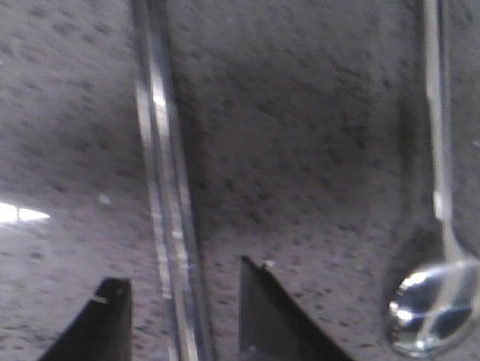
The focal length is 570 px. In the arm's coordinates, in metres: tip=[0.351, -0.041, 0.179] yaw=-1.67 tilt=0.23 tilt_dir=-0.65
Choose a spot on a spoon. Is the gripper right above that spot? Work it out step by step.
Spoon: at (438, 303)
Spot straight below the gripper: (165, 229)
Error right in the image ≈ 0.093 m
Error up in the image ≈ -0.031 m
Image right, in the arm's axes = (cos(yaw), sin(yaw)) = (cos(-1.67), sin(-1.67)) = (-0.099, -0.995)
Image up, in the arm's axes = (-sin(yaw), cos(yaw)) = (0.995, -0.099)
Move = error right * image right + error up * image up = 0.093 * (-0.099, -0.995) + (-0.031) * (0.995, -0.099) = (-0.040, -0.089) m
Goal = tip + move = (0.351, -0.041) + (-0.040, -0.089) = (0.311, -0.130) m
Length of the move = sqrt((-0.040)^2 + (-0.089)^2) = 0.098 m
Lined up (within 0.02 m)? 0.098 >= 0.02, so no
